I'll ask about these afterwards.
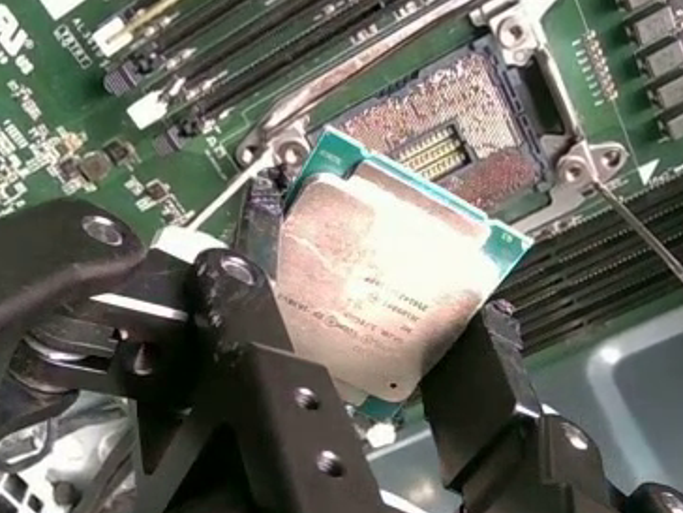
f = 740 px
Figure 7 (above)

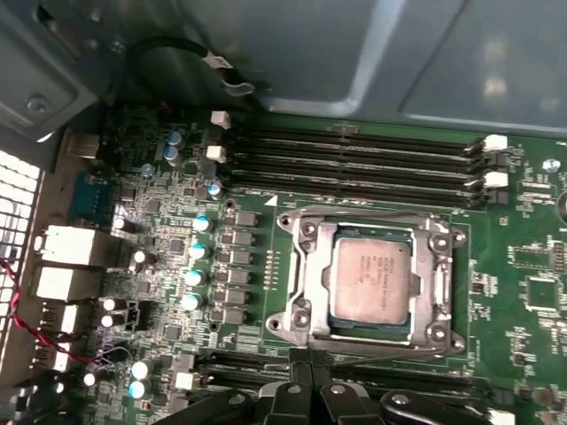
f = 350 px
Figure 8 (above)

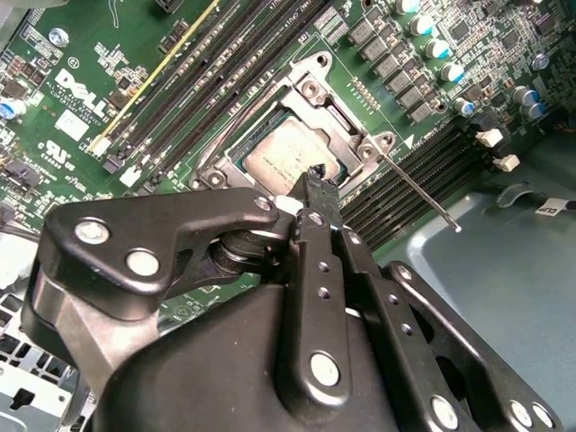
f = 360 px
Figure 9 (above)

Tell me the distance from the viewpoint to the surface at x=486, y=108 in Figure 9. Depth: 19.0cm.
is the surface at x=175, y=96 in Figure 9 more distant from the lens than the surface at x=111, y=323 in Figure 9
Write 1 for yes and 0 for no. 1
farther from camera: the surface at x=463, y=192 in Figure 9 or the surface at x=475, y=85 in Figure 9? The surface at x=463, y=192 in Figure 9, it's more distant.
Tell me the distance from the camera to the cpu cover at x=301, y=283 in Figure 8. I'd say 18.3cm.
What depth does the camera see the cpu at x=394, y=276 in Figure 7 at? Its depth is about 14.4cm.
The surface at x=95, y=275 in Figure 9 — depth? 6.5cm, roughly.
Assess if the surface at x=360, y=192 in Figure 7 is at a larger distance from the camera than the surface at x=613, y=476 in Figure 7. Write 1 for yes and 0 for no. 0
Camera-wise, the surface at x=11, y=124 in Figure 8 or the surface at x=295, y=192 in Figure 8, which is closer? The surface at x=11, y=124 in Figure 8 is in front.
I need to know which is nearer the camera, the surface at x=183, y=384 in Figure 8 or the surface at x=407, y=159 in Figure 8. The surface at x=183, y=384 in Figure 8 is closer to the camera.
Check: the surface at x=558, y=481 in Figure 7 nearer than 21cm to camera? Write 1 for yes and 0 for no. 1
